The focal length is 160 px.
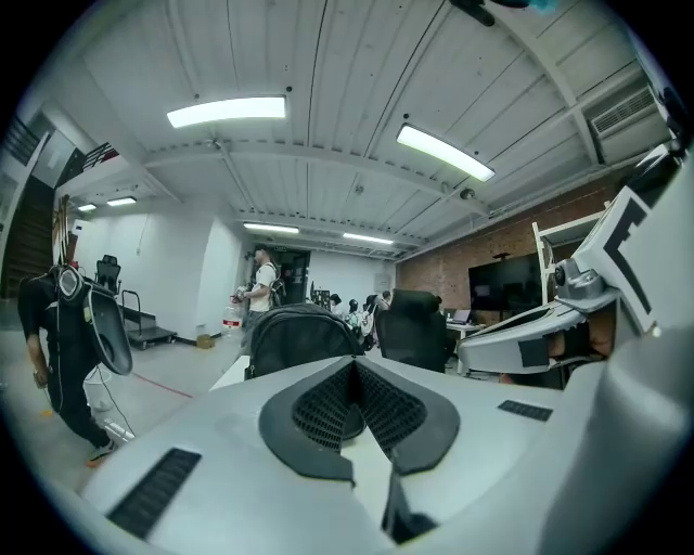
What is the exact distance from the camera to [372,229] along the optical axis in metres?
3.977

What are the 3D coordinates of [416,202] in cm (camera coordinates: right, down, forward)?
(117.5, -133.7, 269.4)

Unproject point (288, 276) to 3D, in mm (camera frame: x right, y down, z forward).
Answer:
(-1761, 15, 4475)

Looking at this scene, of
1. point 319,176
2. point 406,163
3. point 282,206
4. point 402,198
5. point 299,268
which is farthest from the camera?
point 299,268

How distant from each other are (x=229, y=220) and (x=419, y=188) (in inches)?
145.76

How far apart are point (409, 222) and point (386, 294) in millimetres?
1760

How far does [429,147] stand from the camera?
122.1 cm

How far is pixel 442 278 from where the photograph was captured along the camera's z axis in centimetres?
354.6

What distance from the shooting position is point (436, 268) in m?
3.810

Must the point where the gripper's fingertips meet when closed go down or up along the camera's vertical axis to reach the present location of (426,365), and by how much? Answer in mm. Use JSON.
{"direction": "down", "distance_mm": 486}

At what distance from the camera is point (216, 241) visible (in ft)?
8.634

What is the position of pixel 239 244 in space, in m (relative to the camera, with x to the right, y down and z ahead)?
(-2.790, -0.798, 3.592)

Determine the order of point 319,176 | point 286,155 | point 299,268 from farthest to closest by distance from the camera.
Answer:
1. point 299,268
2. point 319,176
3. point 286,155

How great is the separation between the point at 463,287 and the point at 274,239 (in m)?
4.785

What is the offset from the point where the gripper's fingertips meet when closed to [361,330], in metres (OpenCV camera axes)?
(0.131, 0.675, 2.051)

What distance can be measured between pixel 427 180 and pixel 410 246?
107.08 inches

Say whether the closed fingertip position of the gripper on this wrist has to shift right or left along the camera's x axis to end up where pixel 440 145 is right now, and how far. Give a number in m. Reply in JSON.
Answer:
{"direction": "right", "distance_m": 0.817}

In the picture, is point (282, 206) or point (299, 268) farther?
point (299, 268)

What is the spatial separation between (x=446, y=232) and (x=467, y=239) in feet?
2.302

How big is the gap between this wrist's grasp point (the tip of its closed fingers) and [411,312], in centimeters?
94.8

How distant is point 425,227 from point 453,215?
0.762 metres

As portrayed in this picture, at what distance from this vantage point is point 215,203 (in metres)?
2.456

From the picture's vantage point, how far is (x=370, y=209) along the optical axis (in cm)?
313.9

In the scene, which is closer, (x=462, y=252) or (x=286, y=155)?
(x=286, y=155)

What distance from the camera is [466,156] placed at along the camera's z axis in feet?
3.961

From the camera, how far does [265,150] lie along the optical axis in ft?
5.048

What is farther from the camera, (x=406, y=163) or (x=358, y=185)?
(x=358, y=185)
